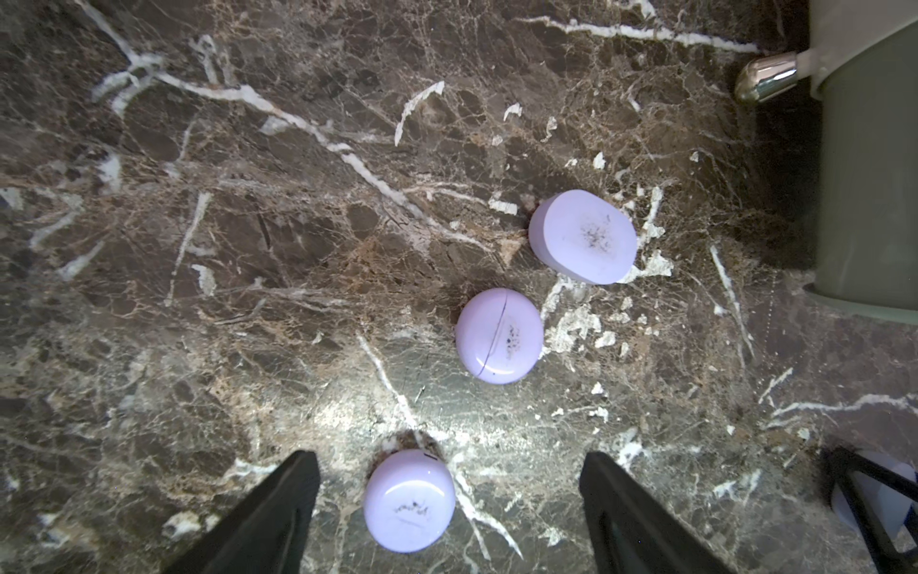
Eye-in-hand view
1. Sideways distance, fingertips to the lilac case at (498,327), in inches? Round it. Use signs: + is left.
-1
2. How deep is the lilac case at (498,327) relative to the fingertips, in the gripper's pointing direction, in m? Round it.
0.08
